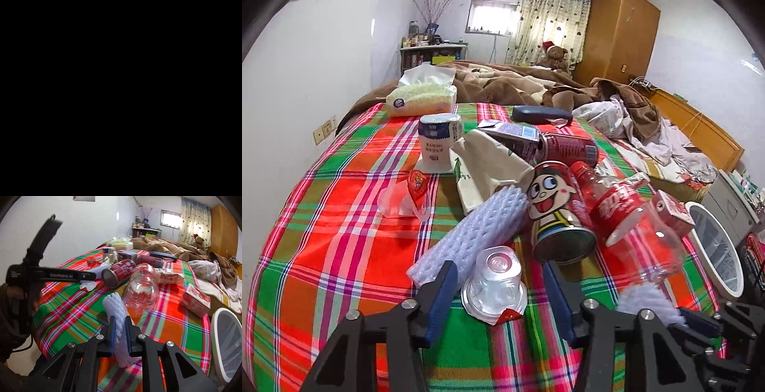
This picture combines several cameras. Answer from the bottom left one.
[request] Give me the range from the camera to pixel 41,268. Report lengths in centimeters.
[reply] Around 8.4 cm.
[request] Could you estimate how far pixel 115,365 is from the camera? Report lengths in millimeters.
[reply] Around 98 mm.
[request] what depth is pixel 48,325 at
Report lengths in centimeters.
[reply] Around 13.5 cm.
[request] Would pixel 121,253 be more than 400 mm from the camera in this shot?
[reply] No.
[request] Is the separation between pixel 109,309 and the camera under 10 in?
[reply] Yes.
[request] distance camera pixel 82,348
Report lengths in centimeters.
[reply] Around 6.4 cm.
